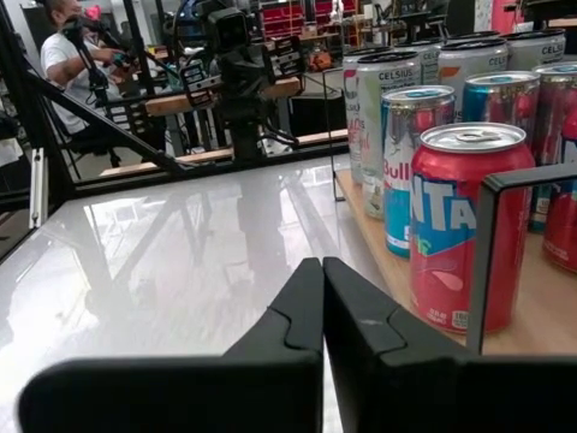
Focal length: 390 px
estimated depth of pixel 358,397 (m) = 0.07
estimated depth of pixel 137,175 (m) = 0.82
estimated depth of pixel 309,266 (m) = 0.10
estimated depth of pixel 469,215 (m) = 0.21
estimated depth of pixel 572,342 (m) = 0.23
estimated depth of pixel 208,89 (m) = 0.55
